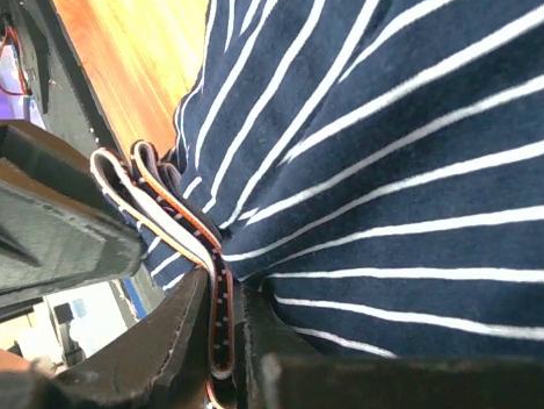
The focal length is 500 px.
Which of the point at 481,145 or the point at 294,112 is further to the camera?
the point at 294,112

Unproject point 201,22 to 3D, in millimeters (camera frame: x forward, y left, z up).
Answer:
(136, 19, 49)

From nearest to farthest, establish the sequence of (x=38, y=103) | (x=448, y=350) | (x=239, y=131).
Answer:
(x=448, y=350)
(x=239, y=131)
(x=38, y=103)

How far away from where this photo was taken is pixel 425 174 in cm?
7.7

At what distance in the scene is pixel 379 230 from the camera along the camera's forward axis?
0.290ft

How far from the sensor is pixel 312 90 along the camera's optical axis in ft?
0.291

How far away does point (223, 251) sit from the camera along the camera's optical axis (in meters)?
0.128

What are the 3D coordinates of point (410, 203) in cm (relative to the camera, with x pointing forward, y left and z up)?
(8.2, -2.2, 0.0)

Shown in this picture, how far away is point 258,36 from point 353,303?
0.186 feet

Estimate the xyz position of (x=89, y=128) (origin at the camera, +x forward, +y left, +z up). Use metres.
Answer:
(0.293, 0.109, 0.045)

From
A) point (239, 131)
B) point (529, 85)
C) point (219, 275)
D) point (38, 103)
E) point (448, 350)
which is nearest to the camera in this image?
point (529, 85)

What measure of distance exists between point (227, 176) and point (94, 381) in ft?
0.202

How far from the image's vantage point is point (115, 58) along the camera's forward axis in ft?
0.695

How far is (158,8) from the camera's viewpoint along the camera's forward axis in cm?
15.8

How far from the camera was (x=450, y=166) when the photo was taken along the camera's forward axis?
0.074 m

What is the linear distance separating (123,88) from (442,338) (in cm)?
17.4

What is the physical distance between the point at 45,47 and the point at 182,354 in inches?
12.37

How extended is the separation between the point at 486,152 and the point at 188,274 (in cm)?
8.5

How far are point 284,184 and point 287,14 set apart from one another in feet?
0.103

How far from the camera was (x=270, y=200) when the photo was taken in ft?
0.326

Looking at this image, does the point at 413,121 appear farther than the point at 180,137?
No

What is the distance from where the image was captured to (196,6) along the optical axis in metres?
0.136

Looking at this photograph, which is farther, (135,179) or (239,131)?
(135,179)
